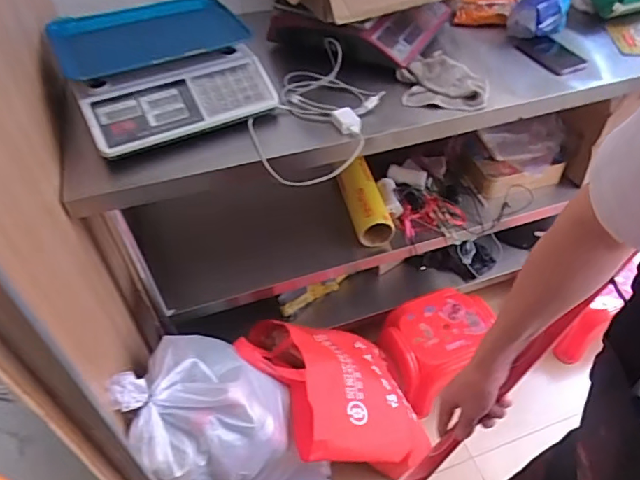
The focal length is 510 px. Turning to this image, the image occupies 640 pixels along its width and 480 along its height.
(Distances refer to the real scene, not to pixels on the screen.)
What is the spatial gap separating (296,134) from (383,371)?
0.64 metres

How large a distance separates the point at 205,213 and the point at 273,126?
48.9 centimetres

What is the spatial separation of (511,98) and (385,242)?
44.3 cm

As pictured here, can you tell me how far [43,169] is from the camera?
0.78 meters

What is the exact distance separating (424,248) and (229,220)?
0.53m

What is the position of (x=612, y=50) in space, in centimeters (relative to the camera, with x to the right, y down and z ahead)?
(63.4, -41.1, 105.8)

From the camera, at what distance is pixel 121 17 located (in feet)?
3.31

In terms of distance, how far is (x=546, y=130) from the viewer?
132.1cm

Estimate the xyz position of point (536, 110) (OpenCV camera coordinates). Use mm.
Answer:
(436, -259, 991)

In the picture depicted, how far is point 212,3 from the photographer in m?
1.06

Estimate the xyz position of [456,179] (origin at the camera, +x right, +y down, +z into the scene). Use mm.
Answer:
(371, -164, 1355)

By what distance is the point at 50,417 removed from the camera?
0.57 meters

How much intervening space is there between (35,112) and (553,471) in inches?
34.30

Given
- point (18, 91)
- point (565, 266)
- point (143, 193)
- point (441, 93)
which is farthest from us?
point (441, 93)

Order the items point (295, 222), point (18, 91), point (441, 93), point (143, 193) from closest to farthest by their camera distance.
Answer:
point (18, 91)
point (143, 193)
point (441, 93)
point (295, 222)

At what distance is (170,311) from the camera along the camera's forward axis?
3.734 feet

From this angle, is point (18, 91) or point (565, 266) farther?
point (18, 91)

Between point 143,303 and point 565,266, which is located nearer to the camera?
point 565,266

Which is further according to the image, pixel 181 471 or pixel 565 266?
pixel 181 471

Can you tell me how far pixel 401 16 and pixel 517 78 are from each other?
283mm

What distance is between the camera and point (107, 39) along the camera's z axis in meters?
1.04

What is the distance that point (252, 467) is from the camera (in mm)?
990

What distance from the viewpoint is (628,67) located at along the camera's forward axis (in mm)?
1025
